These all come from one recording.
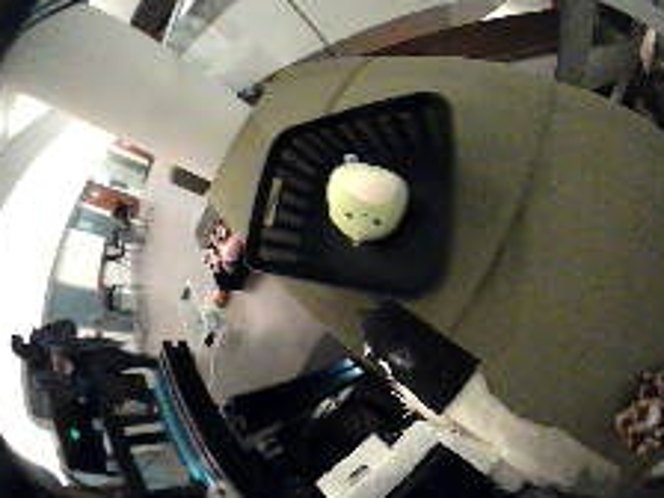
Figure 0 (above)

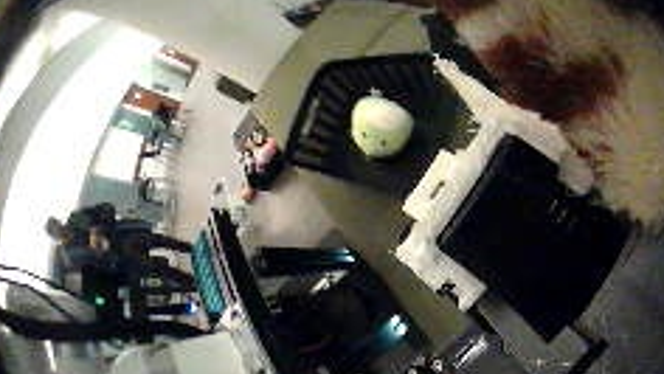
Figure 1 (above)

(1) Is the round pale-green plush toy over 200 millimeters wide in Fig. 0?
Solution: no
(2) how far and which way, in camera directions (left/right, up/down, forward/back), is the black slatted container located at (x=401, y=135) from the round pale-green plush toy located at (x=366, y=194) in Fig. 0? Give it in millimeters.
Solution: 67 millimeters to the right, then 130 millimeters up, then 54 millimeters forward
